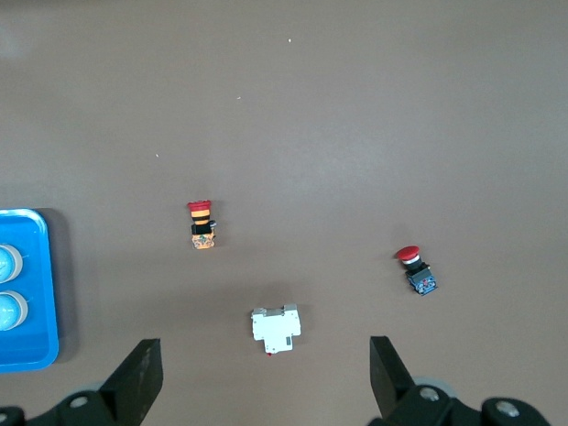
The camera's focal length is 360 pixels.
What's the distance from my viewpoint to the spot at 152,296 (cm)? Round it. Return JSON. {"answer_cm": 61}
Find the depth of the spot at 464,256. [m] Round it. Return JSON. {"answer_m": 0.61}
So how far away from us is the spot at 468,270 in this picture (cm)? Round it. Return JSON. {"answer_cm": 61}
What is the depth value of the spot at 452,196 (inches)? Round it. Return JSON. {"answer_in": 24}
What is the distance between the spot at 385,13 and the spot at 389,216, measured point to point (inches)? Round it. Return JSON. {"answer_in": 13}
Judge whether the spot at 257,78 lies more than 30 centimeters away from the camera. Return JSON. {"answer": true}
